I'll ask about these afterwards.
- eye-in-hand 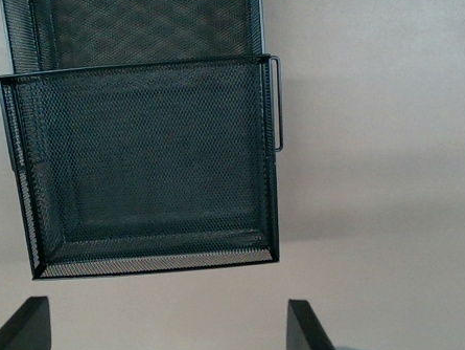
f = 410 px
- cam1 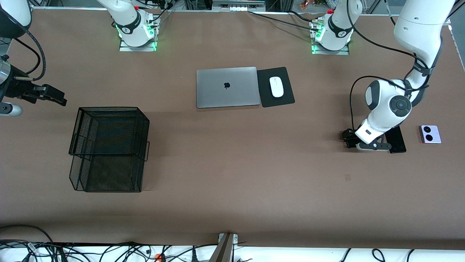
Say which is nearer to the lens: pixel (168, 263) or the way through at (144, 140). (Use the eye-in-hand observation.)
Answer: Looking at pixel (168, 263) and the way through at (144, 140), the camera sits closer to pixel (168, 263).
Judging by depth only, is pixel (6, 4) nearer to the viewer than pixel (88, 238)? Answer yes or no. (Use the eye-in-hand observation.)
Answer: yes
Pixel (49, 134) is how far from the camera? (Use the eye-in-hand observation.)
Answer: The scene depth at pixel (49, 134) is 17 inches.
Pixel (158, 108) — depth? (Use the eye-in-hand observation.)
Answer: Seen from the camera, pixel (158, 108) lies at a depth of 20 inches.
